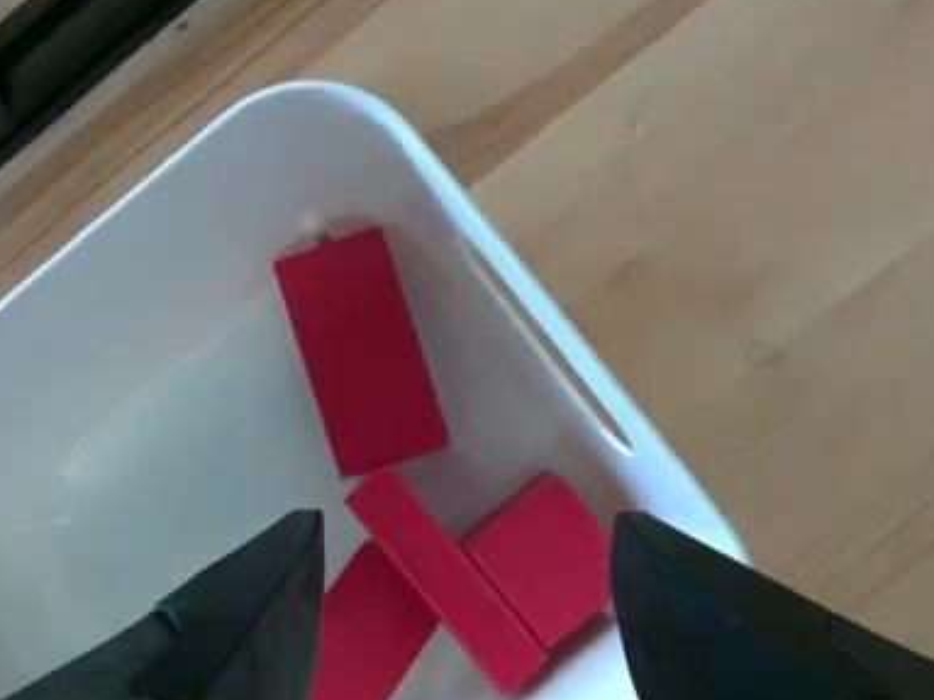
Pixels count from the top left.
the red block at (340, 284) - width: 30 mm.
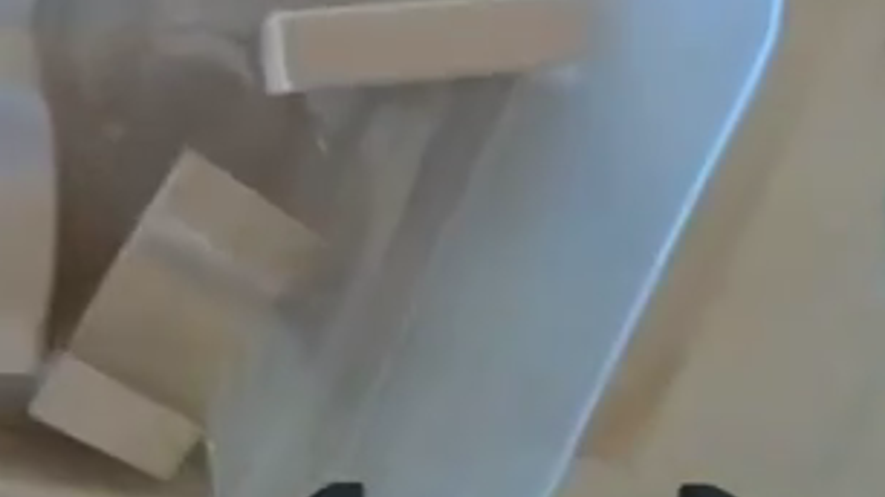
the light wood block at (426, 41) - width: 14 mm.
